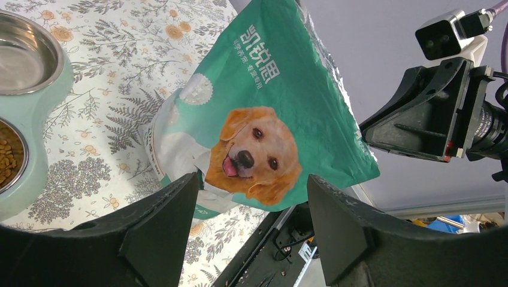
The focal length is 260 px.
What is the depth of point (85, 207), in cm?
39.7
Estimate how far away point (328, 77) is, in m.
0.233
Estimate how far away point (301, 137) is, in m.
0.264
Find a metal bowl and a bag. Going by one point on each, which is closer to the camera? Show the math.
Metal bowl: pixel (30, 49), depth ≈ 39.0 cm
Bag: pixel (254, 128), depth ≈ 28.7 cm
Compare the depths: 28.7 < 39.0
Closer to the camera: bag
